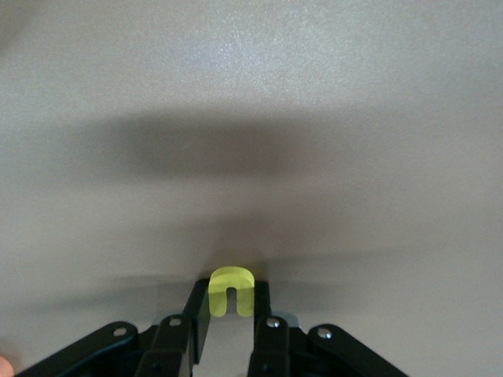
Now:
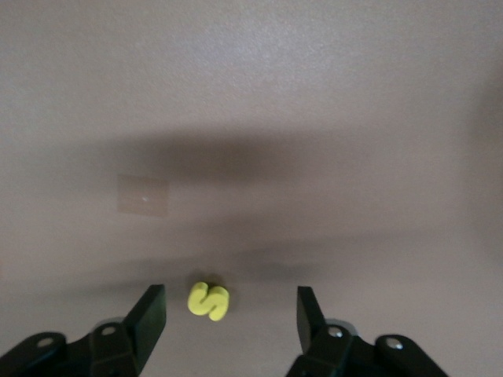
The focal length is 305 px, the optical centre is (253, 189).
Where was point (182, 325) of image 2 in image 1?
out of view
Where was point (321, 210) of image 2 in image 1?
[385, 317]
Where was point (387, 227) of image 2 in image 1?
[459, 334]
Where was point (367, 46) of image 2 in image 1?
[450, 146]
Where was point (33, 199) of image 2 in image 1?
[64, 304]
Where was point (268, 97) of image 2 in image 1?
[332, 201]
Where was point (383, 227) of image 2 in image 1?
[454, 334]
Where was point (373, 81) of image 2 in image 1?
[454, 183]
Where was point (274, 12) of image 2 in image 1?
[344, 109]
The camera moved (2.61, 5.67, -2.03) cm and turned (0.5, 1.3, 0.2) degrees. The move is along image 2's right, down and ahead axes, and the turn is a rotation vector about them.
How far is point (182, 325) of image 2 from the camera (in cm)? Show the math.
Same point in image 1: out of view, so can't triangulate
Estimated depth ≈ 20.1 cm
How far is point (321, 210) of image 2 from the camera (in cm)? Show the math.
Same point in image 1: (385, 317)
Lens distortion: small
Without the rotation = (385, 317) rotated by (-0.5, -1.3, -0.2) degrees = (378, 318)
Parallax in y = 318 - 210 = 108 px
Pixels from centre = 318 - 189 = 129 px
Depth = (focal length × move down - pixels from centre × move ahead) / parallax = (305 × 5.67 - 129 × (-2.03)) / 108 = (1729.35 - (-261.87)) / 108 = 1991.22 / 108 = 18.4 cm
